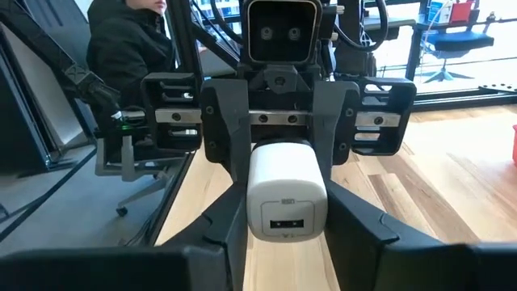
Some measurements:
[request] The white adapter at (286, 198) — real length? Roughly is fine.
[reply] It comes to about 38 mm.
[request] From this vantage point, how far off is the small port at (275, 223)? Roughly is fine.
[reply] The depth is 93 mm.
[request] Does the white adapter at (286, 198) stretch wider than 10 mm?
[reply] Yes.
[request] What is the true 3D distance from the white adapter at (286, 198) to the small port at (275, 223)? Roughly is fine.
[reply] It comes to 11 mm.
